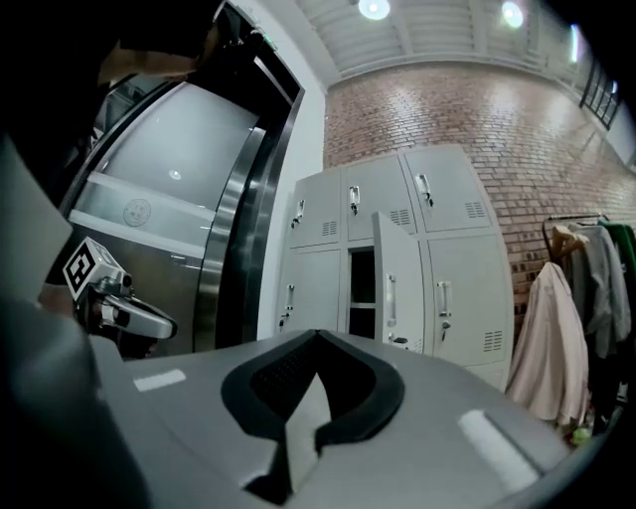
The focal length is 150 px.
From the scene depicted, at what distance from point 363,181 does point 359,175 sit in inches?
1.90

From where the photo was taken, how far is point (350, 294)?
0.53 metres

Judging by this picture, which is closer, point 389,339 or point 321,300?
point 389,339

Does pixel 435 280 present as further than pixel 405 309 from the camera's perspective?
Yes

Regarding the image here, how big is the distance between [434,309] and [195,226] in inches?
38.40

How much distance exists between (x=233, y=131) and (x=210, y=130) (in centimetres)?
16.5

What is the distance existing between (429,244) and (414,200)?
0.18 meters

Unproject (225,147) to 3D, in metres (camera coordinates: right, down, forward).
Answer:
(-0.549, -0.621, 0.686)

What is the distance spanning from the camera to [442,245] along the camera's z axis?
0.42 metres

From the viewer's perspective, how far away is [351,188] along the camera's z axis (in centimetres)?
65.7

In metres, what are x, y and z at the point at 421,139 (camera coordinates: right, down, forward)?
(0.920, -1.020, 0.992)

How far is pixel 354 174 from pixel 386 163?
0.527 ft

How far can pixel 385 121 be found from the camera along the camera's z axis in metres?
1.24

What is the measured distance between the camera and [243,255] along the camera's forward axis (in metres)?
0.59

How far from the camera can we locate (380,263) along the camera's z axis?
0.29 metres

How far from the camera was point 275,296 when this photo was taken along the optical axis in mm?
674

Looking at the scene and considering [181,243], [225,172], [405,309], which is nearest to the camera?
[405,309]

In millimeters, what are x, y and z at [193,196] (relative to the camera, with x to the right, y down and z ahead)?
(-580, -265, 549)

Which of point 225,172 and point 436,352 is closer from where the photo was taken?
point 436,352

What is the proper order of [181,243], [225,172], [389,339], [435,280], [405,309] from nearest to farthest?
1. [389,339]
2. [405,309]
3. [435,280]
4. [181,243]
5. [225,172]

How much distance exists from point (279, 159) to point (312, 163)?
1.704 feet

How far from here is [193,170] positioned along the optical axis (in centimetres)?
54.5

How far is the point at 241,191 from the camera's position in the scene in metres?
0.76
